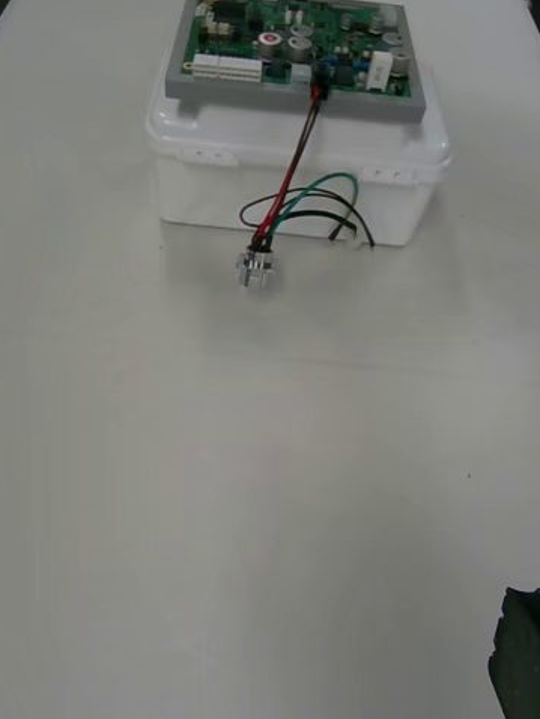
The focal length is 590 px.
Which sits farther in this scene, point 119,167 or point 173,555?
point 119,167

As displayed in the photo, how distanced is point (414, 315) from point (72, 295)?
0.960 ft

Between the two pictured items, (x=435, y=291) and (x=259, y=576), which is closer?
(x=259, y=576)

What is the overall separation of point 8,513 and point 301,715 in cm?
21.8

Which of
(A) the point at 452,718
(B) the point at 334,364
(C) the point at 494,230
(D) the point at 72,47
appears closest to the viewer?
(A) the point at 452,718

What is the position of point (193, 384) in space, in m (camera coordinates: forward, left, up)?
(0.453, 0.059, -0.019)

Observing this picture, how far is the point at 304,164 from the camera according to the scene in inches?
18.36

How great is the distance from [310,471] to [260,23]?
36.7cm

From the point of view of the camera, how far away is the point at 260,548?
15.23 inches

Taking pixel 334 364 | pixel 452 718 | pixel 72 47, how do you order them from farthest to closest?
pixel 72 47, pixel 334 364, pixel 452 718

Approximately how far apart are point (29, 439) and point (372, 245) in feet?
1.103

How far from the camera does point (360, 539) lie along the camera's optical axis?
397 mm

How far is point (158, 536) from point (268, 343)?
17.7cm

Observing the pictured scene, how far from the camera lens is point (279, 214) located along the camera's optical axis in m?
0.476

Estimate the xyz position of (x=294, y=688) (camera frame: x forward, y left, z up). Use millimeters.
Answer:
(343, -14, -190)

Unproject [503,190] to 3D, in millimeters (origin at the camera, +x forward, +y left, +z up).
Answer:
(632, -249, 181)

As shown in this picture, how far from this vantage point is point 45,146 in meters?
0.600

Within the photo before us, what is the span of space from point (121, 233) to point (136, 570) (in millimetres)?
306

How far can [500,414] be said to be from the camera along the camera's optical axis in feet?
1.529

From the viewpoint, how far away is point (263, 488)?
0.411 m

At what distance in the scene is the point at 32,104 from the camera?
64.1 centimetres

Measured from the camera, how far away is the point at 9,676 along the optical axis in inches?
12.97

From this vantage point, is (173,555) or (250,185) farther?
(250,185)
